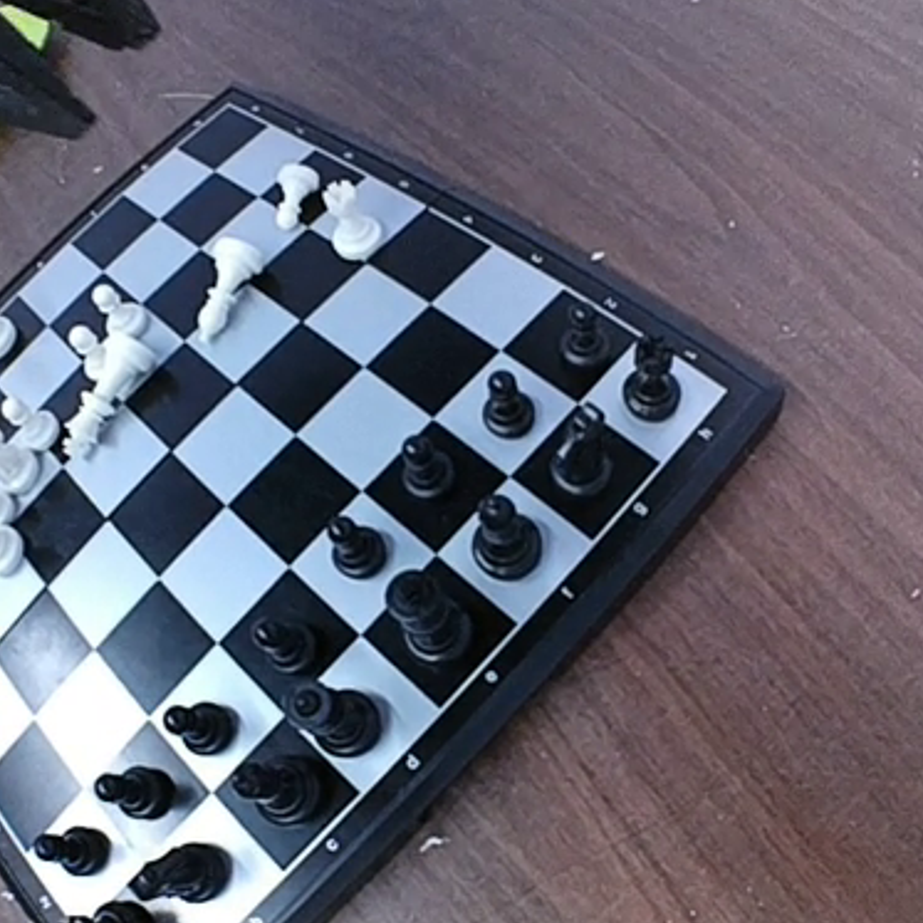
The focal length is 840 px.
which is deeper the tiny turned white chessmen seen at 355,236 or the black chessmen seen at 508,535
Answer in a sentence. Depth comparison of the tiny turned white chessmen seen at 355,236 and the black chessmen seen at 508,535: the farther is the tiny turned white chessmen.
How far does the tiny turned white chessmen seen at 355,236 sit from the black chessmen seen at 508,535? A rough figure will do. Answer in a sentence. The distance separating the black chessmen seen at 508,535 and the tiny turned white chessmen seen at 355,236 is roughly 0.13 m.
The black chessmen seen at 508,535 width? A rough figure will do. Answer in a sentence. A gripper closing on the black chessmen seen at 508,535 needs an opening of about 0.02 m.
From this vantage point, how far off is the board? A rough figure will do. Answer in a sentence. The camera sees the board at a depth of 0.26 m.
